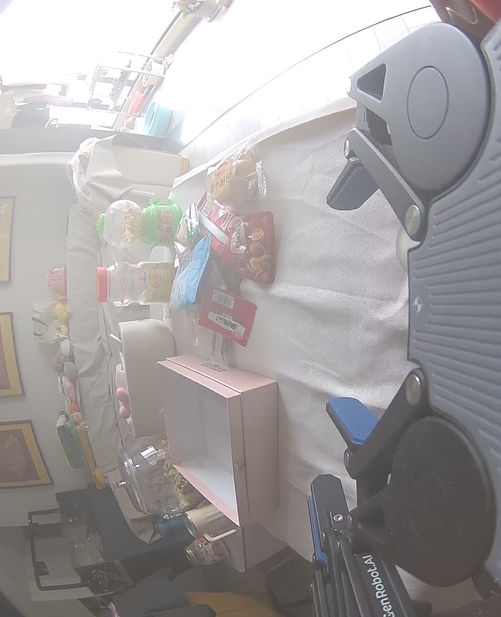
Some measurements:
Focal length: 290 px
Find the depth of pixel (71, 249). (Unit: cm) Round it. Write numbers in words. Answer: one hundred seventy-three centimetres
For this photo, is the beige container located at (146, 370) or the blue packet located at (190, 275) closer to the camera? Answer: the blue packet
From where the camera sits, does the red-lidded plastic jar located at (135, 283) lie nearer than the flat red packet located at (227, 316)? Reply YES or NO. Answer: NO
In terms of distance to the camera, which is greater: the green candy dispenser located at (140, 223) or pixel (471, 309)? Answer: the green candy dispenser located at (140, 223)
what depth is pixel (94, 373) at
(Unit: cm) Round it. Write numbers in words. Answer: one hundred eighty-six centimetres
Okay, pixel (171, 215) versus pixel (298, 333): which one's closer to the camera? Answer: pixel (298, 333)
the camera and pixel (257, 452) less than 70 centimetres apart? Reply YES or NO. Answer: YES
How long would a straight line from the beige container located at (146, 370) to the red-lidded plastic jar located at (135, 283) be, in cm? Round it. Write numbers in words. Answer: sixteen centimetres
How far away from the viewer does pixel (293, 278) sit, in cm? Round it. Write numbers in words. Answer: twenty-nine centimetres
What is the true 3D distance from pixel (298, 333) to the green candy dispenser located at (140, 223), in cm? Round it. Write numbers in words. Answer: thirty-four centimetres
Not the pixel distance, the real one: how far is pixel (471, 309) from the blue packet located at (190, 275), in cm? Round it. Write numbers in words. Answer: thirty-four centimetres
